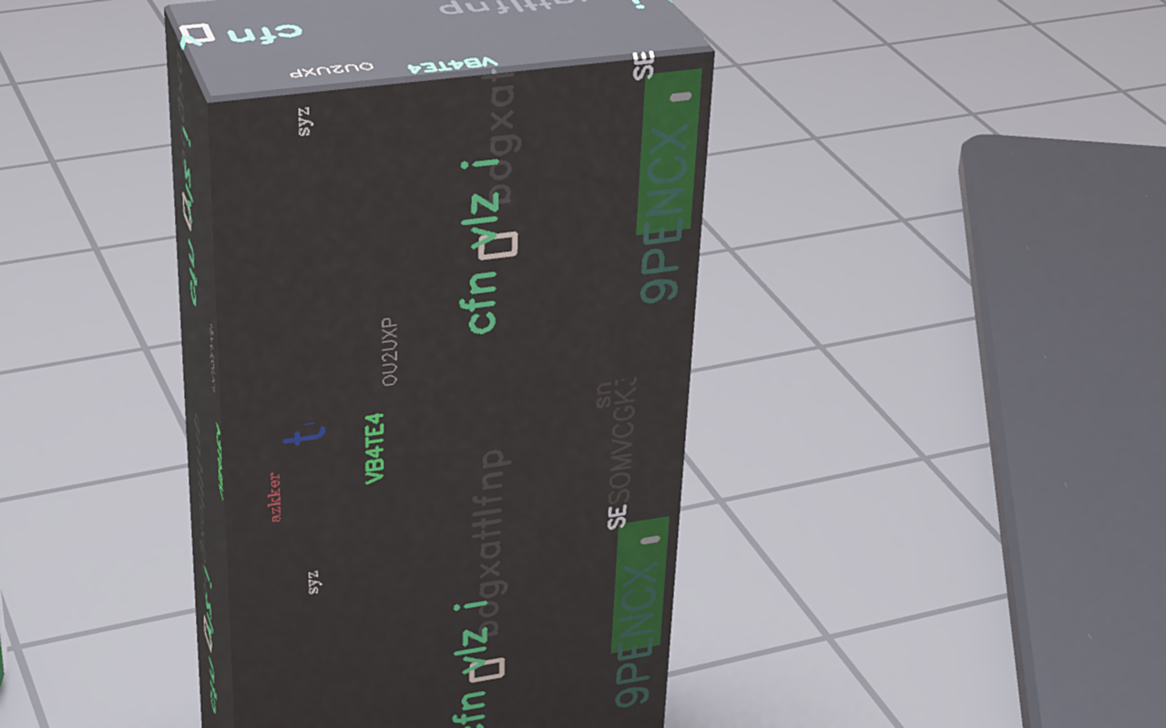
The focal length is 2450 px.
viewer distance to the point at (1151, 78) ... 85.1 cm
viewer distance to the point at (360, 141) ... 42.1 cm
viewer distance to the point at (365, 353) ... 44.4 cm
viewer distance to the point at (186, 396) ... 48.1 cm
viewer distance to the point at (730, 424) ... 65.1 cm
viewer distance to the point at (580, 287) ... 45.1 cm
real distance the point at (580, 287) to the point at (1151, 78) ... 45.4 cm
